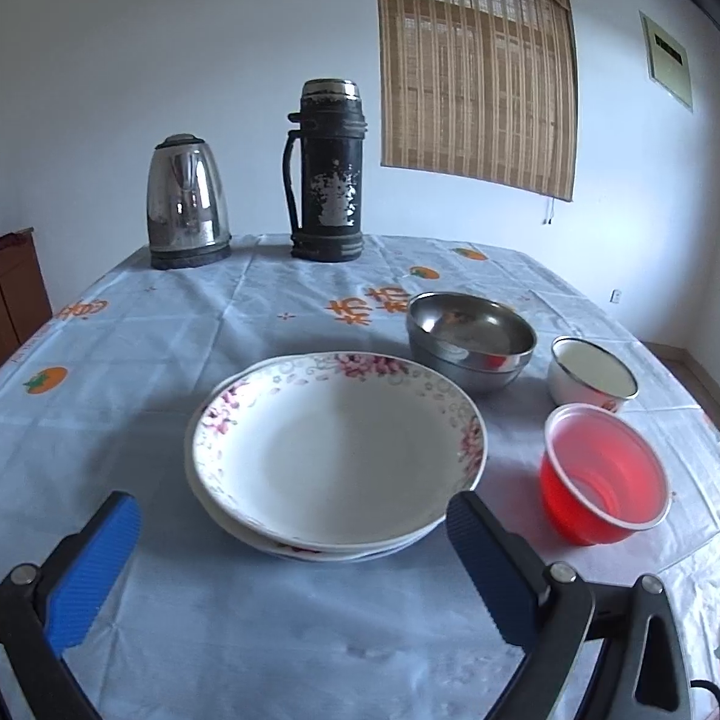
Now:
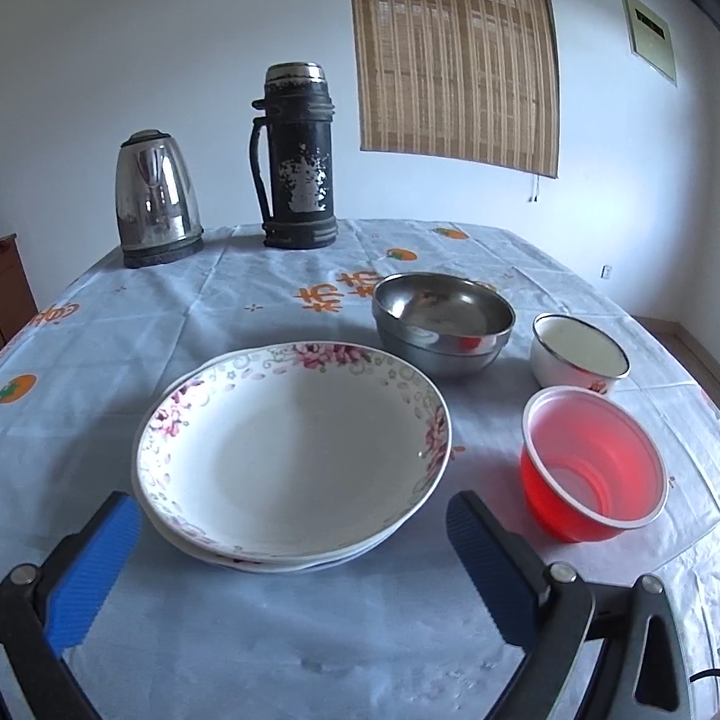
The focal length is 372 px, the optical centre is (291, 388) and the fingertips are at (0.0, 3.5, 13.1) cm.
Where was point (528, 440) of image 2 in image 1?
[549, 450]
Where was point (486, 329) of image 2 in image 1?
[510, 348]
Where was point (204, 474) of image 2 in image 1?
[255, 470]
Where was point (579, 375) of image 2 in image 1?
[592, 395]
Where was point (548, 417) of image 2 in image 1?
[566, 431]
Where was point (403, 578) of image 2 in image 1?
[438, 572]
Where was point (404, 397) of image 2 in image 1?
[440, 408]
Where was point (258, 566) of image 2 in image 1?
[314, 554]
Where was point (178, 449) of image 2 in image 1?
[228, 446]
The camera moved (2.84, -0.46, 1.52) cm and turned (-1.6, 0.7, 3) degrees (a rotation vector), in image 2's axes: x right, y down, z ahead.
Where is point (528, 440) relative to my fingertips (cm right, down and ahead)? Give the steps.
Same point in image 1: (549, 450)
Lens distortion: too large to triangulate
Depth by eye: about 17.7 cm
Right of the camera: about 13.4 cm
Down from the camera: about 2.9 cm
Offset = (right, down, depth) - fingertips = (13.4, 2.9, 17.7) - (0.0, 3.5, 13.1) = (13.4, -0.6, 4.6) cm
Between the fingers? no
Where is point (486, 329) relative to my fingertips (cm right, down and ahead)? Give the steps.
Same point in image 1: (510, 348)
Lens distortion: too large to triangulate
Depth by eye: about 29.5 cm
Right of the camera: about 17.4 cm
Down from the camera: about -5.3 cm
Offset = (right, down, depth) - fingertips = (17.4, -5.3, 29.5) - (0.0, 3.5, 13.1) = (17.4, -8.8, 16.4) cm
Between the fingers? no
